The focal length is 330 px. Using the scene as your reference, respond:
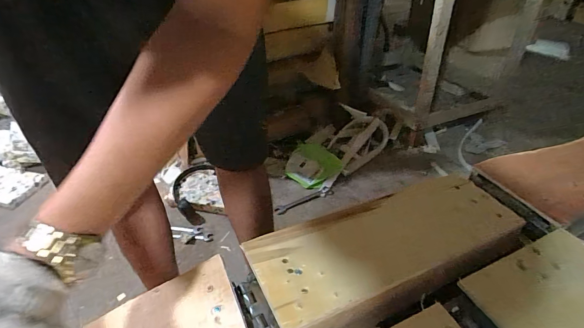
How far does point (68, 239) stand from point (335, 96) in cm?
126.2

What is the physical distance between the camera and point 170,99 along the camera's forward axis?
270 millimetres

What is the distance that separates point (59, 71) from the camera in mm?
414

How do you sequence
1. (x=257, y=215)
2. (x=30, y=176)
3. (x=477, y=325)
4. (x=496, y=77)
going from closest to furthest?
(x=477, y=325), (x=257, y=215), (x=30, y=176), (x=496, y=77)

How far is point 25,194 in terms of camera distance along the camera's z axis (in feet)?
3.968

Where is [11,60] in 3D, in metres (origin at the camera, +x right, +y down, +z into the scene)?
(-0.340, -0.125, 0.397)

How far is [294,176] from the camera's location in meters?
1.260

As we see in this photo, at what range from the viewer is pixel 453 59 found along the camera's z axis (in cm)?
172.6

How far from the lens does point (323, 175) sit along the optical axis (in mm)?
1246

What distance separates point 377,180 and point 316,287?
2.930ft

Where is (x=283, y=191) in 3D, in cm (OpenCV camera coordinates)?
(-3.1, 10.2, 122.4)

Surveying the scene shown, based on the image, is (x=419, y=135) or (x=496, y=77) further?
(x=496, y=77)

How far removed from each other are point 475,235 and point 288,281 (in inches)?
13.07

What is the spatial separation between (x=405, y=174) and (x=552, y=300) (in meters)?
0.826

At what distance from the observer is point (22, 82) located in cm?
40.9

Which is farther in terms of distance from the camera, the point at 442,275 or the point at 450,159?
the point at 450,159

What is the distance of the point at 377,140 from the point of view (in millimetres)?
1358

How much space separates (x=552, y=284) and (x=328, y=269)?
0.992ft

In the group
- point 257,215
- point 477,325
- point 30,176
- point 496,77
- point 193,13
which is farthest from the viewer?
point 496,77

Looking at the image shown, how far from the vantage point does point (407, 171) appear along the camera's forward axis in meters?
1.265

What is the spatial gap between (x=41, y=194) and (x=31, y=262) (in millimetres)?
1241

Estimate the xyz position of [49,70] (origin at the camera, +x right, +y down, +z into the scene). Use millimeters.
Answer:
(-305, -117, 411)

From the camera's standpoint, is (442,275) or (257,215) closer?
(442,275)
